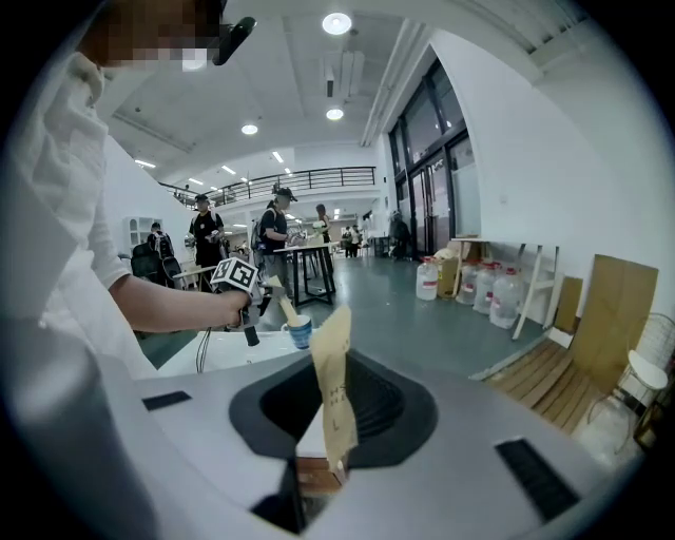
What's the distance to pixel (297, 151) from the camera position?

5.64 m

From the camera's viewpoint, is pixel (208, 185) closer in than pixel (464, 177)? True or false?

false

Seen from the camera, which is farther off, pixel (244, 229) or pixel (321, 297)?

pixel (244, 229)

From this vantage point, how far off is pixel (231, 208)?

5.53 m

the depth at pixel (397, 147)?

4.45 m

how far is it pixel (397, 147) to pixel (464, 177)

3.45 m

